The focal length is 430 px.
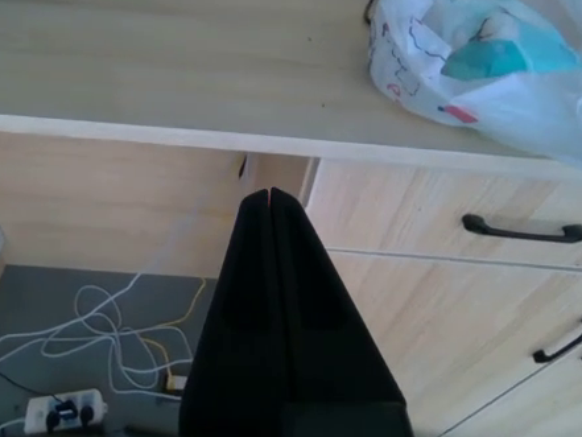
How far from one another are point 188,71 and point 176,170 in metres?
0.652

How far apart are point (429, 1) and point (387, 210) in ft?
0.645

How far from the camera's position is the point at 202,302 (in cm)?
131.5

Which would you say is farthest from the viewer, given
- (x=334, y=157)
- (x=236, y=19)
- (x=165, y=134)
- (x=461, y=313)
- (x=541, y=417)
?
(x=541, y=417)

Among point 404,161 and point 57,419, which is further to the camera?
point 57,419

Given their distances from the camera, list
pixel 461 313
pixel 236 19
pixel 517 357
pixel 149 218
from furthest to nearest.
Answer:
pixel 149 218 → pixel 517 357 → pixel 461 313 → pixel 236 19

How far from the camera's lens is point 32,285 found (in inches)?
48.88

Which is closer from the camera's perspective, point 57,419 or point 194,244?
point 57,419

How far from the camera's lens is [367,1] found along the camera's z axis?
60.1 centimetres

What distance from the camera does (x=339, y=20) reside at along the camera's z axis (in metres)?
0.555

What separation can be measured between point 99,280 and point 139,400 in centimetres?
39.1

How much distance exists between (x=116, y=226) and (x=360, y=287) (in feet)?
2.782

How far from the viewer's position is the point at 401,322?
62.9cm

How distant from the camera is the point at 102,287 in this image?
1287mm

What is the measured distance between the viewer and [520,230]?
0.502m

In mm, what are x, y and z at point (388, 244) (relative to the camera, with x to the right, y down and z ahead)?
(110, 31, 509)

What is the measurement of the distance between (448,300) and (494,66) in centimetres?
30.1

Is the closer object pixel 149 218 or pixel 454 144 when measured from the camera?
pixel 454 144

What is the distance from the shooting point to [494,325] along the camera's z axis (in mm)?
638

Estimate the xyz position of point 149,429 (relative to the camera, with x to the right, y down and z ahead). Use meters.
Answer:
(-0.361, 0.545, 1.080)

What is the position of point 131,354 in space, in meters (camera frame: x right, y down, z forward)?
(-0.450, 0.388, 1.188)

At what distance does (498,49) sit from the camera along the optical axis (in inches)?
16.30

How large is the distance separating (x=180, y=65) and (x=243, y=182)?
0.622 meters
